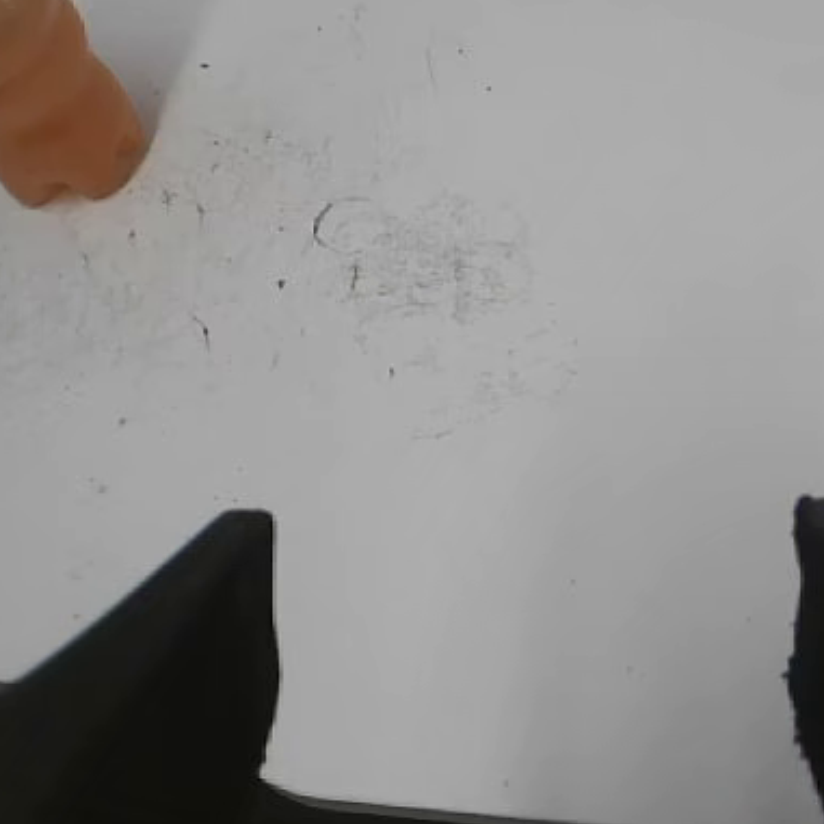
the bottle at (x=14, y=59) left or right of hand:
left
